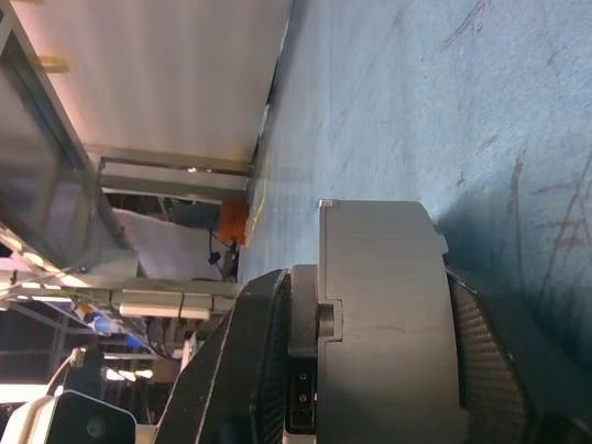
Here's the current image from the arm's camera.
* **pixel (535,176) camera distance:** 9.8 cm
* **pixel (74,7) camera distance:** 71.2 cm
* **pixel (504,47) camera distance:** 11.5 cm
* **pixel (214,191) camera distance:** 119.2 cm
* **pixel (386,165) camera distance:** 20.3 cm
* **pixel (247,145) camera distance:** 101.1 cm
